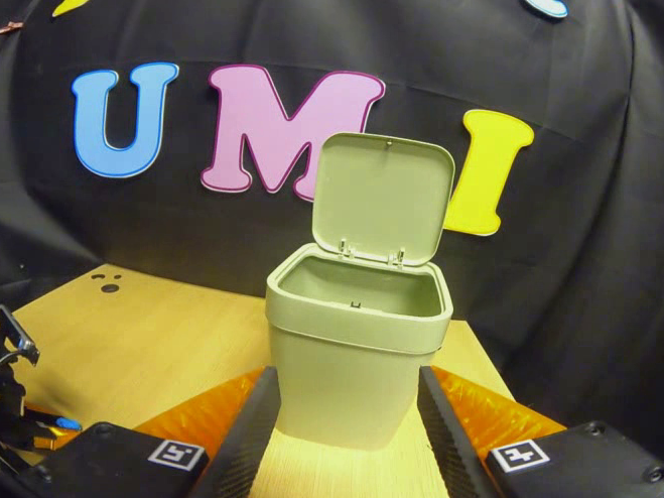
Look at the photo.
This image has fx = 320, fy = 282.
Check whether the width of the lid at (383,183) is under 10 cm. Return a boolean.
False
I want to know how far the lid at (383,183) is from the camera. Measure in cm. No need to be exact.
45 cm.
